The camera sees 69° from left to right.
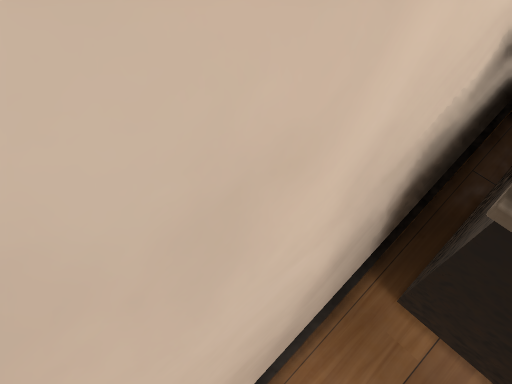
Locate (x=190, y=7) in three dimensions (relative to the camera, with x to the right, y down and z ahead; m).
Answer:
(-0.024, -0.067, 0.134)

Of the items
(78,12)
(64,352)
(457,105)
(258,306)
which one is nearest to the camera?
(78,12)

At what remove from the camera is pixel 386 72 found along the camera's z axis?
0.317m

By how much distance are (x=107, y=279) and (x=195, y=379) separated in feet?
1.315

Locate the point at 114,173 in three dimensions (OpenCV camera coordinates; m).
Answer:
(-0.061, -0.008, 0.159)

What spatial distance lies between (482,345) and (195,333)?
98.0cm

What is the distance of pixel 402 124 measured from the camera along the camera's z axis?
0.474 metres

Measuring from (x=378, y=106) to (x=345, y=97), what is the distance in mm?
88

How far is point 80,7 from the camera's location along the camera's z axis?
10.7 cm

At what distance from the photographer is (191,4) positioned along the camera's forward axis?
0.134 metres

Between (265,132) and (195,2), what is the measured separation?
0.106 meters

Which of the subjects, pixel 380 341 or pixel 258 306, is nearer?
pixel 258 306

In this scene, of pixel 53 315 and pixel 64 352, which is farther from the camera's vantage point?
pixel 64 352

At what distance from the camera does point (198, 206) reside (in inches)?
9.01

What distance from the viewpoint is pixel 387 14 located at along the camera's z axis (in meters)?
0.250

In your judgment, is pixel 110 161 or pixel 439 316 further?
pixel 439 316

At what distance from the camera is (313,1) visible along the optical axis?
18.4 centimetres

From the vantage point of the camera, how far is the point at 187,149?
18.5 cm

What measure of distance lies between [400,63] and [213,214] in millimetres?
218

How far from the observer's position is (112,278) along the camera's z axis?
210 millimetres

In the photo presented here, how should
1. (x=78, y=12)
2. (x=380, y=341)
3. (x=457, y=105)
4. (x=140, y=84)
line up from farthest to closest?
(x=380, y=341), (x=457, y=105), (x=140, y=84), (x=78, y=12)

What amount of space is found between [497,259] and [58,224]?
0.764 meters

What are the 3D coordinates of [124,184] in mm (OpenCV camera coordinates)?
(-60, -3, 168)
